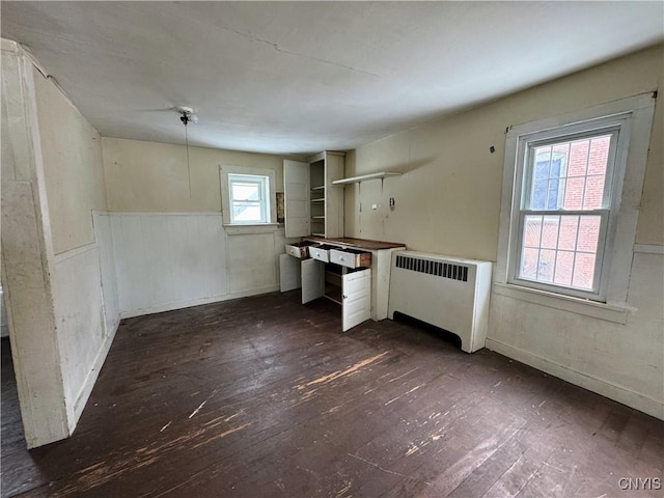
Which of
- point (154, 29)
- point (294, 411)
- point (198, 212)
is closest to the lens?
point (154, 29)

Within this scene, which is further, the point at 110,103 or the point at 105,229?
the point at 105,229

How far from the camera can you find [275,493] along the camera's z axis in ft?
4.31

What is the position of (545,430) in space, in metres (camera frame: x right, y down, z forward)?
(1.32, 1.12, 1.69)

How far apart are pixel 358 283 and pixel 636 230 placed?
226 centimetres

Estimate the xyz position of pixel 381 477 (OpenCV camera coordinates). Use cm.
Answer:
(25, 117, 139)

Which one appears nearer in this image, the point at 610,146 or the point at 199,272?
the point at 610,146

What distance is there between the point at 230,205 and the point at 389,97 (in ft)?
9.46

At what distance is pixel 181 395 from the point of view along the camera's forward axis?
2.04m

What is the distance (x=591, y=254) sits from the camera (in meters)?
2.04

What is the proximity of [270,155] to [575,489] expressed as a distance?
15.4ft

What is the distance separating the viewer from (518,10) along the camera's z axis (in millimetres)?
1340

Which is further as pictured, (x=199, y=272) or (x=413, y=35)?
(x=199, y=272)

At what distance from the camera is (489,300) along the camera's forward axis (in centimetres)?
263

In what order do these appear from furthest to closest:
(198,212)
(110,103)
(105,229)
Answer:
(198,212), (105,229), (110,103)

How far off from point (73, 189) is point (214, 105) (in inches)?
51.6

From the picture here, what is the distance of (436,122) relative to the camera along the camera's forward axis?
9.89ft

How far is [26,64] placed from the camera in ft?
4.92

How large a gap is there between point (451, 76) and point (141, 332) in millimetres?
3964

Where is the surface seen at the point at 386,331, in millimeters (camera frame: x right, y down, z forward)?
(616, 933, 3072)

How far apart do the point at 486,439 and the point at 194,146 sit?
4472 millimetres

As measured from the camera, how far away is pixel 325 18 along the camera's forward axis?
137 centimetres

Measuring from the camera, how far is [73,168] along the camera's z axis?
2174mm
